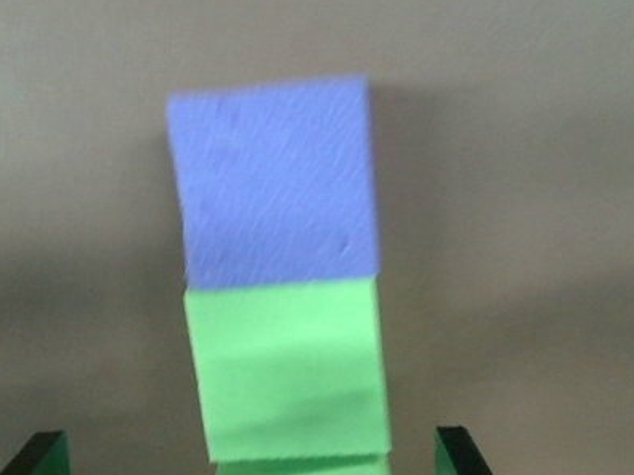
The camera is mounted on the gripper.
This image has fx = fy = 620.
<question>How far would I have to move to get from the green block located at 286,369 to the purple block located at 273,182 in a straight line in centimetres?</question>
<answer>around 6.3 cm</answer>
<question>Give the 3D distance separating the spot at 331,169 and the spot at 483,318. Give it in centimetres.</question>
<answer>around 11.0 cm</answer>
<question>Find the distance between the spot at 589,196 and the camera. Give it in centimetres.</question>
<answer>around 24.2 cm</answer>
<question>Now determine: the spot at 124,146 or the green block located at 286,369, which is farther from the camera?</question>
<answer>the spot at 124,146</answer>
